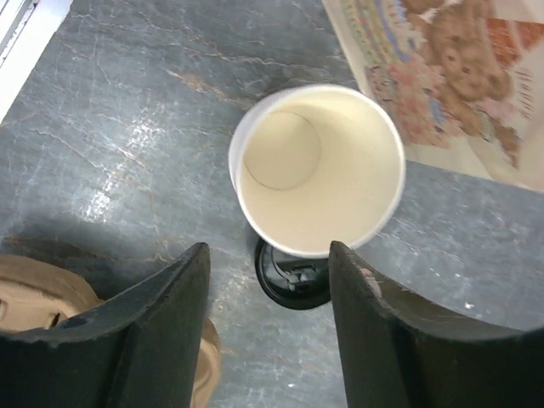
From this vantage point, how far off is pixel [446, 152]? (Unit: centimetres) 26.4
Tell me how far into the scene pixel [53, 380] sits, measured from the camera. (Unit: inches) 1.8
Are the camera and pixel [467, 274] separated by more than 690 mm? no
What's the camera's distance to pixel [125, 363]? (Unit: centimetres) 6.0
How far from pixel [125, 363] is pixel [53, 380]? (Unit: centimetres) 1.5
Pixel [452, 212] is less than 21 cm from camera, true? no
